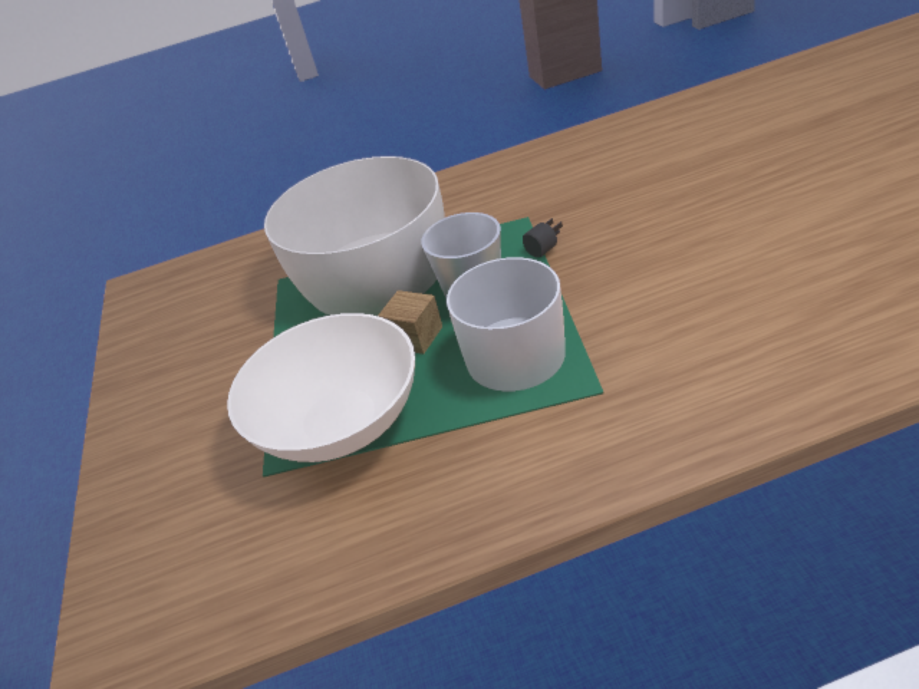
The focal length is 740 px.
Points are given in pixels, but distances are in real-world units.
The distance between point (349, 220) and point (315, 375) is 24.4 centimeters.
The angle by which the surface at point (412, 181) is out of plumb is 3 degrees.
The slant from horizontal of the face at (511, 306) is 87 degrees.
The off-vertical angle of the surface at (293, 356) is 29 degrees.
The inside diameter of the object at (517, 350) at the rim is 9.2 centimeters.
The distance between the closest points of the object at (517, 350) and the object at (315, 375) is 3.8 centimeters.
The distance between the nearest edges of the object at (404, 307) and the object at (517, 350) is 3.8 centimeters.
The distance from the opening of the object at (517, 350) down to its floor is 6.6 centimeters.
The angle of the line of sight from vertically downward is 50 degrees.
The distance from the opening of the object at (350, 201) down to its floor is 8.9 centimeters.
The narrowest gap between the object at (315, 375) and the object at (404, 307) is 1.6 centimeters.
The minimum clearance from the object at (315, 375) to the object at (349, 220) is 4.5 centimeters.
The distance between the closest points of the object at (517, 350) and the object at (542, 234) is 9.6 centimeters.
